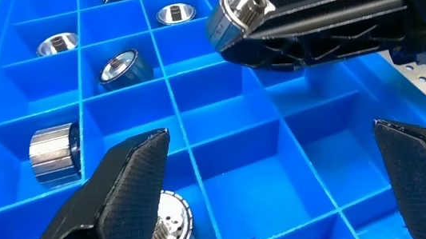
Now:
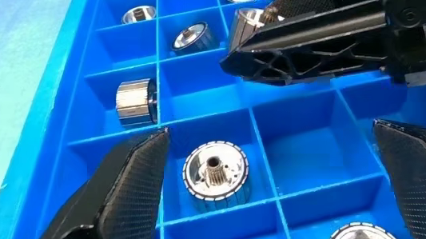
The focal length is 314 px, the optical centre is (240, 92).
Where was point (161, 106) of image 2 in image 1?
[85, 157]
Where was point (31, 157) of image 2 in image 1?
out of view
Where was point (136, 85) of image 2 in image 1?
[54, 134]
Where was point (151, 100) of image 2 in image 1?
[75, 147]
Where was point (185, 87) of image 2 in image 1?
[117, 125]
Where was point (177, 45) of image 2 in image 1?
[104, 77]
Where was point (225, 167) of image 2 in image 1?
[167, 220]
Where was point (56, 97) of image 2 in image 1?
out of view
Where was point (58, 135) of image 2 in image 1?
out of view
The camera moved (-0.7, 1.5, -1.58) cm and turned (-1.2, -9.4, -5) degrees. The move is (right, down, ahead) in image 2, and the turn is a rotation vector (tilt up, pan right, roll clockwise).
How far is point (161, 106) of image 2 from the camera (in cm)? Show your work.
Same point in image 1: (85, 157)
Lens distortion: small
Without the rotation = (85, 157) rotated by (1.2, 9.4, 5) degrees = (141, 136)
Shift in y = 136 - 106 = 30 px
Pixels from centre = 136 - 92 = 44 px
Depth = (focal length × move down - pixels from centre × move ahead) / shift = (314 × 1.5 - 44 × (-1.58)) / 30 = (471 - (-69.52)) / 30 = 540.52 / 30 = 18.0 cm
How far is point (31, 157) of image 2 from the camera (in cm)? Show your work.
Same point in image 1: out of view, so can't triangulate
Estimated depth ≈ 13.7 cm
